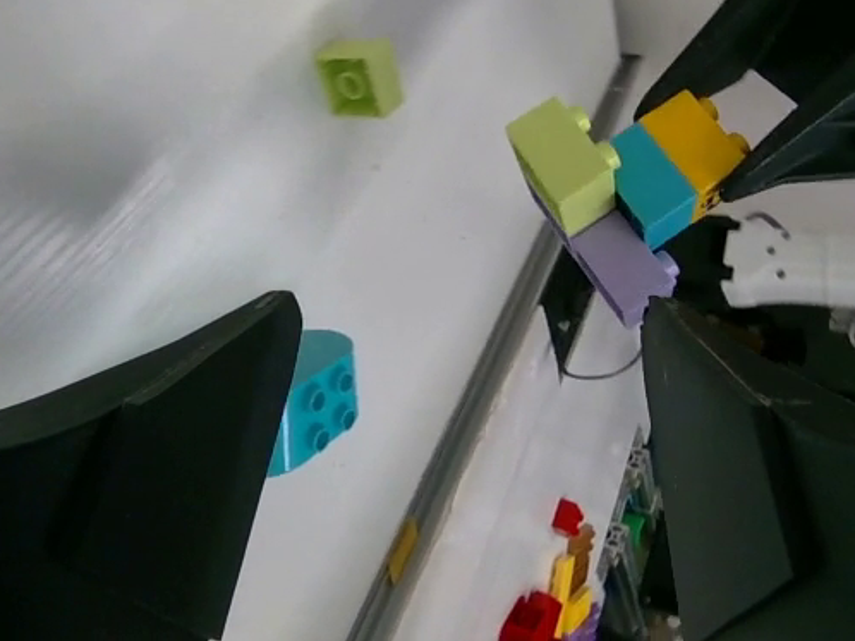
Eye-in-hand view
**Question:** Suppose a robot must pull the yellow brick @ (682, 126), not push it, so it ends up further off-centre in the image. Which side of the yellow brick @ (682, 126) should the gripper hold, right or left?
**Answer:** Right.

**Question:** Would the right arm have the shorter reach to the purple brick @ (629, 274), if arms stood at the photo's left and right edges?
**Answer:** Yes.

